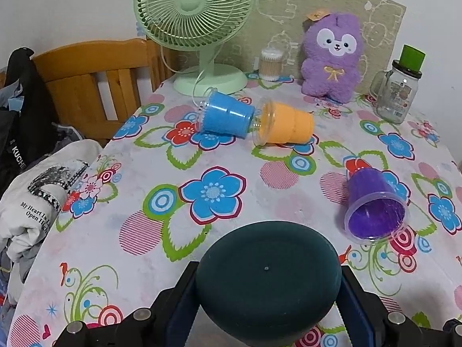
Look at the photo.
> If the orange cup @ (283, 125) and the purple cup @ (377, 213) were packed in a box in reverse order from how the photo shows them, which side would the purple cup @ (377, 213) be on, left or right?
Left.
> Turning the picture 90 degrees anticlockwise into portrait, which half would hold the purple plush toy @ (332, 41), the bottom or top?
Top.
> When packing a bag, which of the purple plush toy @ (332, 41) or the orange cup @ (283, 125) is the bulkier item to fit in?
The purple plush toy.
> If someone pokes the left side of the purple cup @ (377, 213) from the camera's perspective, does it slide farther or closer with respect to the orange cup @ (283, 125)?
Farther.
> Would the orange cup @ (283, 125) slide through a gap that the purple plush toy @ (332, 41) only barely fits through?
Yes.
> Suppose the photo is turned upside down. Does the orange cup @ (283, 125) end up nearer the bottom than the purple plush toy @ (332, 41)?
No.
